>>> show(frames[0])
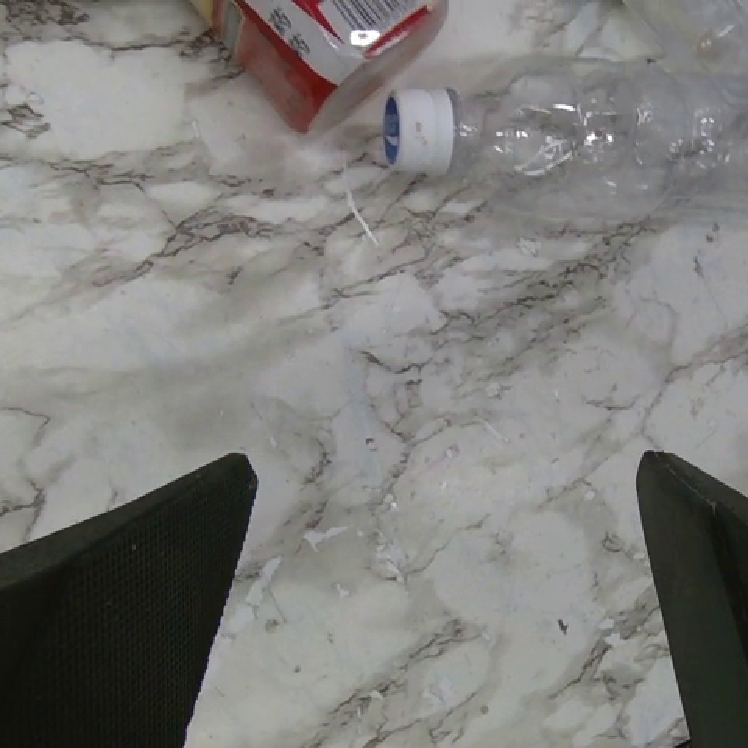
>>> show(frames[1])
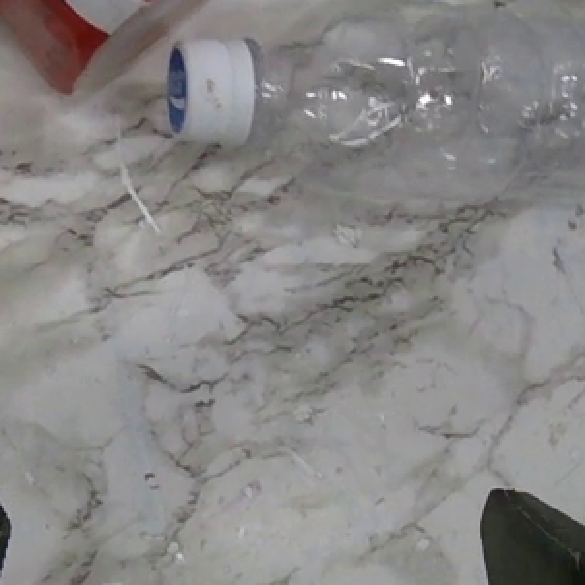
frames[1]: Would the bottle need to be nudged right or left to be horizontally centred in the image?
left
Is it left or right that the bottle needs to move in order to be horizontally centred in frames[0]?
left
